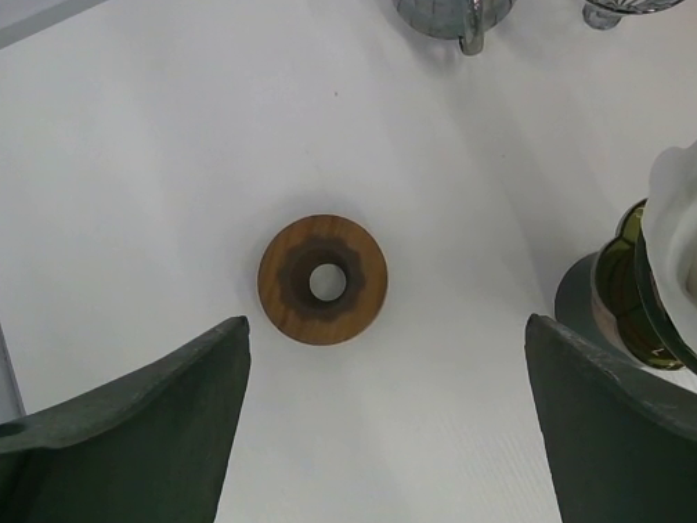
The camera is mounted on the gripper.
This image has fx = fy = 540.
Projected onto the approach axis, the distance from the fingertips to the brown disc comes to 7.7 inches.
For the fingers to line up with the brown disc, the hand should shift 2.2 inches left.
